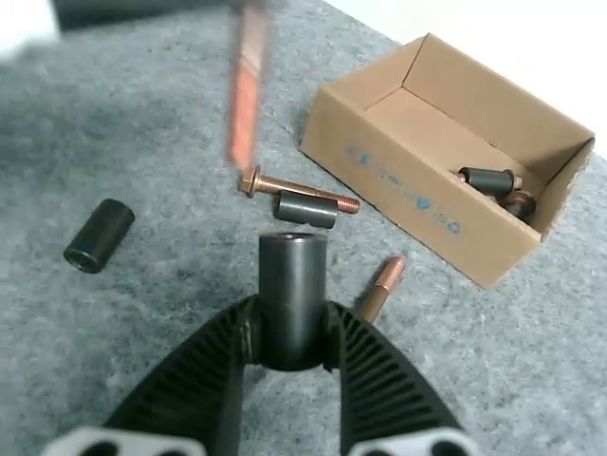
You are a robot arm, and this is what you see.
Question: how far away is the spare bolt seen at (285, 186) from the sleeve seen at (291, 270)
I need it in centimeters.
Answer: 15.0 cm.

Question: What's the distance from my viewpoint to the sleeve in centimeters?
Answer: 11.1 cm.

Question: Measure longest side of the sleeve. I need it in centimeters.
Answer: 3.7 cm.

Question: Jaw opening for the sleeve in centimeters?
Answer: 1.8 cm.

